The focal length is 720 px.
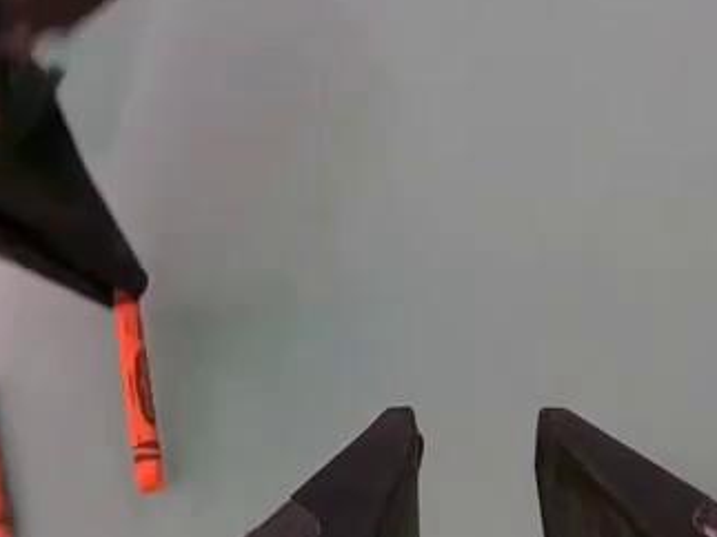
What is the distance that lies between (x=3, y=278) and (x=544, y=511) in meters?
0.310

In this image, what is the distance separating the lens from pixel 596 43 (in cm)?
22.8

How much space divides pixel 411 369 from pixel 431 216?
52 mm

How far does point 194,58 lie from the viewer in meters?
0.341

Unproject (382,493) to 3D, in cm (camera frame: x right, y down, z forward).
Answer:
(0.3, 2.4, 7.5)

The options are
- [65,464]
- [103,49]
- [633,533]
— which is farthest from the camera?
[103,49]

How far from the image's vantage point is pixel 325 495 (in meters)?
0.075

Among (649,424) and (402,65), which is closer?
(649,424)

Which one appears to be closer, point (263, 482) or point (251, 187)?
point (263, 482)

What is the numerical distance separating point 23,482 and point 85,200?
11.5cm

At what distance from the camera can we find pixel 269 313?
25.0 centimetres

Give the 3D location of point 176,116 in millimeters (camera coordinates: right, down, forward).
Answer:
(-79, -66, 328)

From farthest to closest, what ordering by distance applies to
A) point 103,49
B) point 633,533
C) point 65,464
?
point 103,49 > point 65,464 > point 633,533

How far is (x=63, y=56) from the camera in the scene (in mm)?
403

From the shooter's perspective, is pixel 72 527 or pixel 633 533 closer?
pixel 633 533

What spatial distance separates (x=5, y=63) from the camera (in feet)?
0.689

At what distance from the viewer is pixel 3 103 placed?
0.211 m

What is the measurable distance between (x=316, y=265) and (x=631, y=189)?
10.6 centimetres

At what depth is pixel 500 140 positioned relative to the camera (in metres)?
0.232

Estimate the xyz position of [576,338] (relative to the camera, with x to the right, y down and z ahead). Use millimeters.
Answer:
(59, 19, 189)

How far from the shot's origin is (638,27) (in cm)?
22.3

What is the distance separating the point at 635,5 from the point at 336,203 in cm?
11.7

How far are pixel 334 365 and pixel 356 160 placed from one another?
7.7 centimetres
